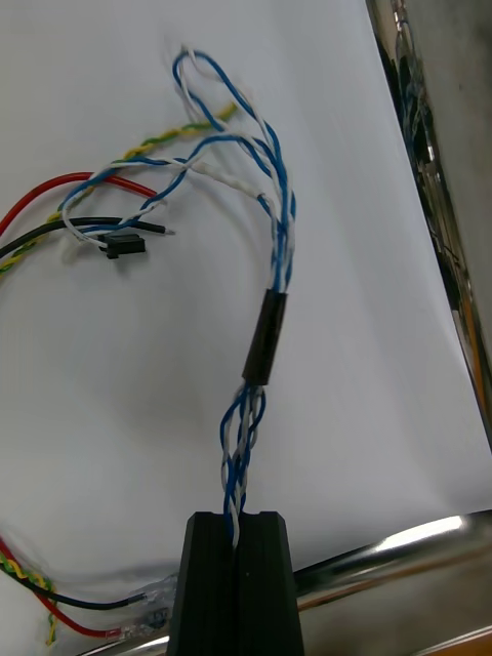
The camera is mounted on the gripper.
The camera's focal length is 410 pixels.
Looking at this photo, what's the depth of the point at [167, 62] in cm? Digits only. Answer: 9.9
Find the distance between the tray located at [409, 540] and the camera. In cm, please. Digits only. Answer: 14.2
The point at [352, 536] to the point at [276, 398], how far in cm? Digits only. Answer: 6.2
